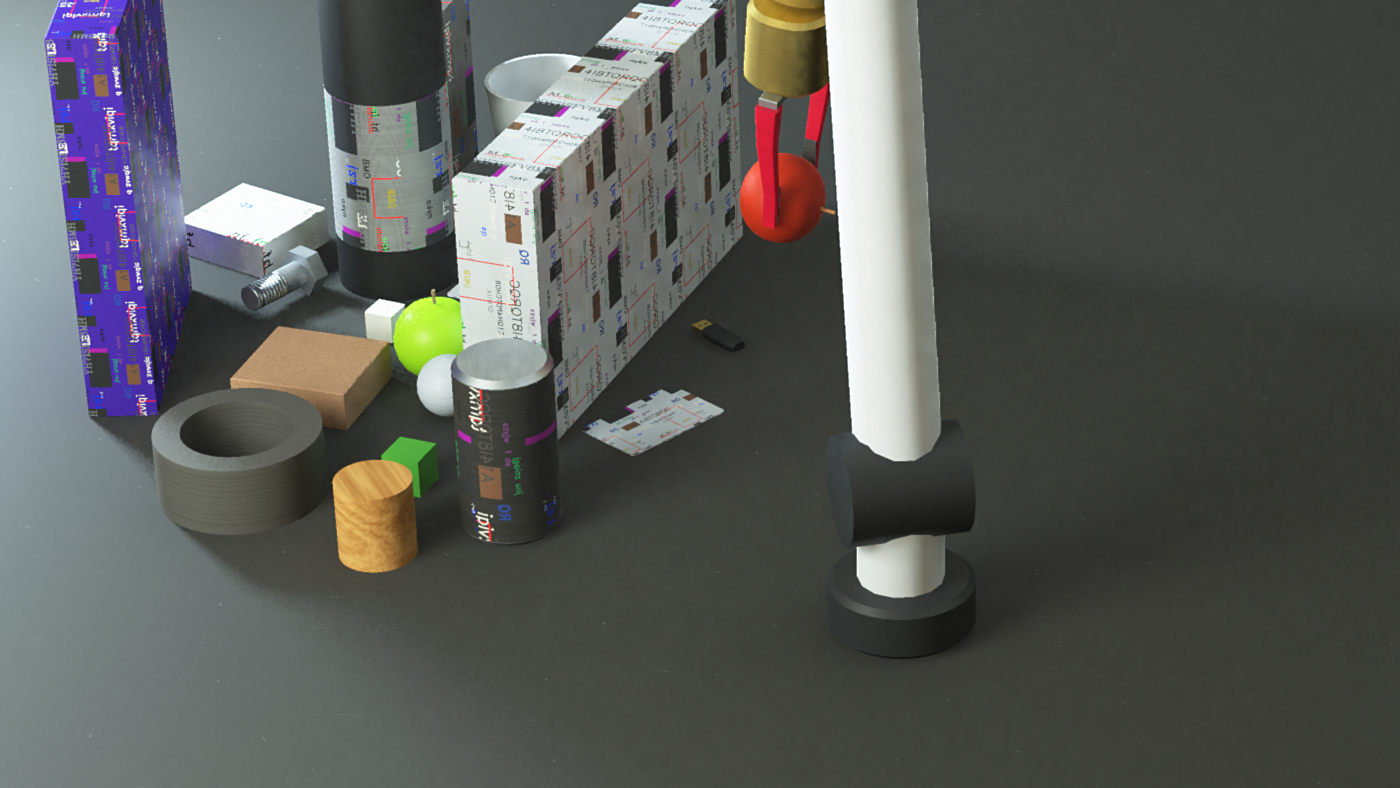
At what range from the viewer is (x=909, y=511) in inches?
98.05

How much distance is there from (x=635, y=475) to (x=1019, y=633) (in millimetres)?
320

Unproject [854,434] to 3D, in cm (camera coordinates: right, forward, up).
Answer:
(9.4, 250.6, -2.5)

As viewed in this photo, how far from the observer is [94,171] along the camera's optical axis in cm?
274.5

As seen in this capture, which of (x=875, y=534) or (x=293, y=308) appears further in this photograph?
(x=293, y=308)

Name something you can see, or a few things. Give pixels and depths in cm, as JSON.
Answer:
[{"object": "can", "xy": [506, 441], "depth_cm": 262.5}]

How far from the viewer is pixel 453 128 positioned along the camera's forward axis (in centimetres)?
305.1

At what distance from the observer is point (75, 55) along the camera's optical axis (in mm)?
2705

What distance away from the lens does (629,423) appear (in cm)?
280.3

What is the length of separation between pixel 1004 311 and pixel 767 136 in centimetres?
34.2

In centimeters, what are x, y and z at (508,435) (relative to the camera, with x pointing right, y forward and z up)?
(-12.2, 262.3, -2.6)

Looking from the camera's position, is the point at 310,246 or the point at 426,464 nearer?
the point at 426,464

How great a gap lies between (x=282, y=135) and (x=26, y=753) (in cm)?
86.8

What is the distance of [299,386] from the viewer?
2805 mm

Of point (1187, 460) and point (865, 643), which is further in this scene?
point (1187, 460)

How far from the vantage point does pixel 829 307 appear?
2.944 meters

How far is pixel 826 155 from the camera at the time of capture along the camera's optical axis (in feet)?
10.384

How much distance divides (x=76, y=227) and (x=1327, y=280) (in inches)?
35.12
